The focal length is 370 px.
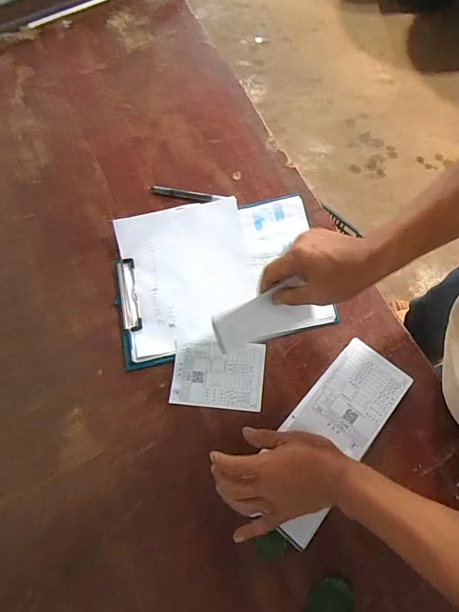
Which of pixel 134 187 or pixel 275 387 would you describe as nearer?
pixel 275 387

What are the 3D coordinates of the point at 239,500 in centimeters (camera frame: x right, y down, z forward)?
(1.3, 21.3, 41.7)

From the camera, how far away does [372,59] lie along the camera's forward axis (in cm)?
155.0

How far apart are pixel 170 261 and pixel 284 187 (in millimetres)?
229

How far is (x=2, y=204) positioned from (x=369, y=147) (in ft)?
4.371

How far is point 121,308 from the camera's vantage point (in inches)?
22.62

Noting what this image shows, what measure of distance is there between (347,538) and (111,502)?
0.301 m

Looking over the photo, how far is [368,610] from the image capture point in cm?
42.6

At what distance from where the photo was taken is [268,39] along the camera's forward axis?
5.387 feet

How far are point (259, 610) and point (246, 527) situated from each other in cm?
10.5

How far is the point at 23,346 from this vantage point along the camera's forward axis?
0.565 meters

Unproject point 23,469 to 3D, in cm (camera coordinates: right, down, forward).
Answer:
(-26.3, 21.0, 50.3)

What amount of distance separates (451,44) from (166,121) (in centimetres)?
173.0

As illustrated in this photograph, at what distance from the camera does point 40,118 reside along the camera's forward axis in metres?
0.681

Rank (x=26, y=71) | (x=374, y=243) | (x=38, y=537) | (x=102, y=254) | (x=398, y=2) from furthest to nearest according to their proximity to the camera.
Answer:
1. (x=398, y=2)
2. (x=26, y=71)
3. (x=102, y=254)
4. (x=38, y=537)
5. (x=374, y=243)

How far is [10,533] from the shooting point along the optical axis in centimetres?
48.4

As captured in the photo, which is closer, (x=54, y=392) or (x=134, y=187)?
(x=54, y=392)

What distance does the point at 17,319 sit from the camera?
0.577 m

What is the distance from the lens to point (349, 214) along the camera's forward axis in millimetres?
1337

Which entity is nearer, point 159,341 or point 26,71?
point 159,341

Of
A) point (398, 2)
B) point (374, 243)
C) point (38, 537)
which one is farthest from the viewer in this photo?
point (398, 2)

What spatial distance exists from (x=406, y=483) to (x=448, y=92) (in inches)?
64.91

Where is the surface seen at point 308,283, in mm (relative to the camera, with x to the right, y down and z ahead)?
(84, -24, 385)
